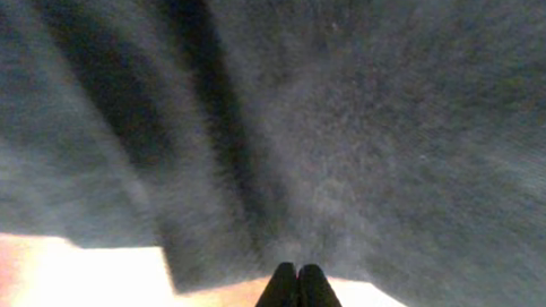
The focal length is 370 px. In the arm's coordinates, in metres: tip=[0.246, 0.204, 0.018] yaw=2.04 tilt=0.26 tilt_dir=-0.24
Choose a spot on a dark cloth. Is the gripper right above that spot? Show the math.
Dark cloth: pixel (370, 110)
Where the gripper would land: (315, 191)
Error right in the image ≈ 0.015 m
Error up in the image ≈ 0.032 m
Image right, in the arm's axes = (cos(yaw), sin(yaw)) = (cos(2.04), sin(2.04)) = (-0.452, 0.892)
Image up, in the arm's axes = (-sin(yaw), cos(yaw)) = (-0.892, -0.452)
Move = error right * image right + error up * image up = 0.015 * (-0.452, 0.892) + 0.032 * (-0.892, -0.452) = (-0.035, -0.001) m
New position = tip + move = (0.246, 0.204) + (-0.035, -0.001) = (0.211, 0.203) m
Length of the move = sqrt((-0.035)^2 + (-0.001)^2) = 0.035 m
Lined up (within 0.02 m)? 0.035 >= 0.02, so no
